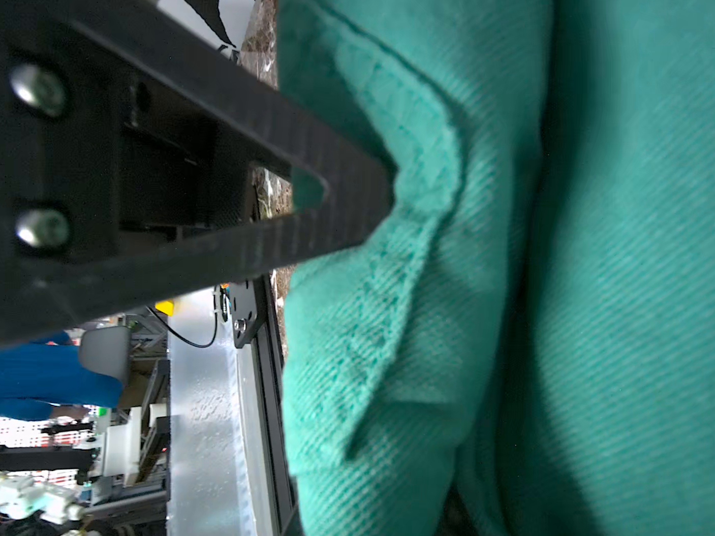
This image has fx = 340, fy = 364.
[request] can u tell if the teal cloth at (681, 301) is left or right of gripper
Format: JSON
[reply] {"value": "right"}
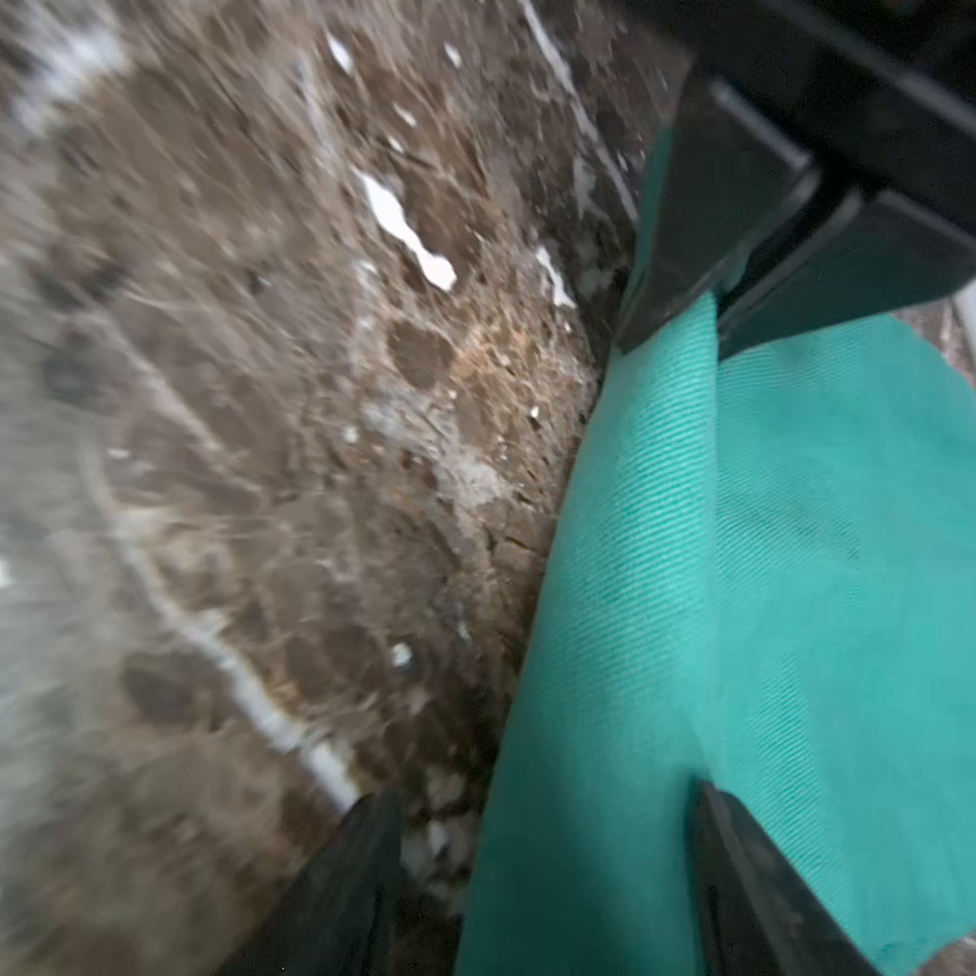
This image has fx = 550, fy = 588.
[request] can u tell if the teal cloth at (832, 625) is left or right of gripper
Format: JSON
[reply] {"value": "right"}
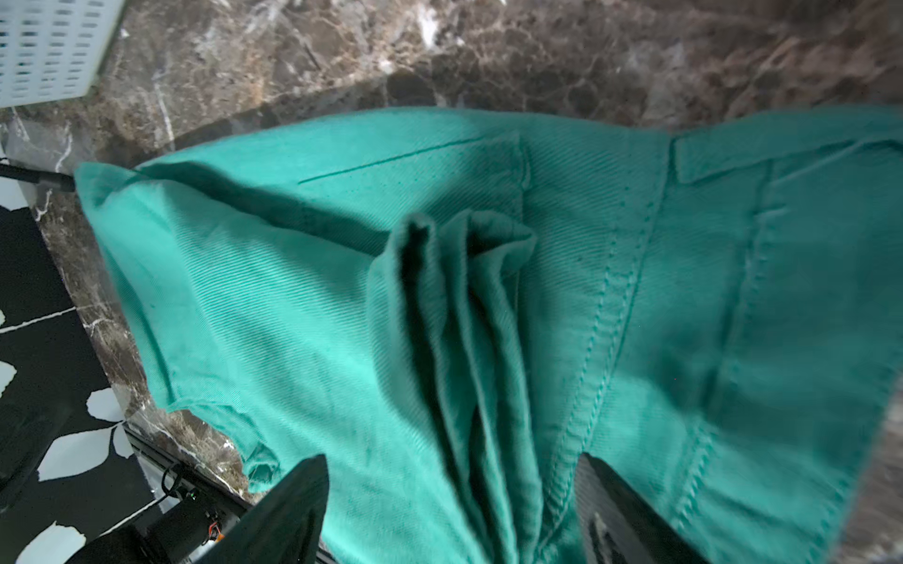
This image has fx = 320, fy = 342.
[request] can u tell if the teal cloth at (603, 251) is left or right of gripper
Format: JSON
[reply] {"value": "right"}
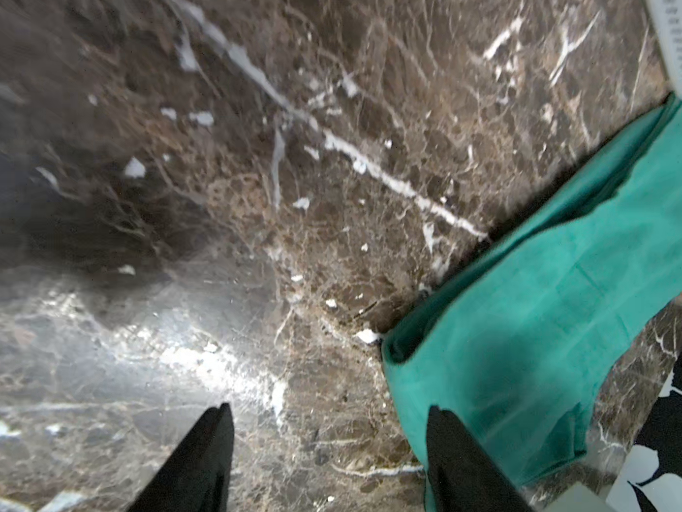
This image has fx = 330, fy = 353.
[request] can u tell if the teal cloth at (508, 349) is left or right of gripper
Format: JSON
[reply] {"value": "right"}
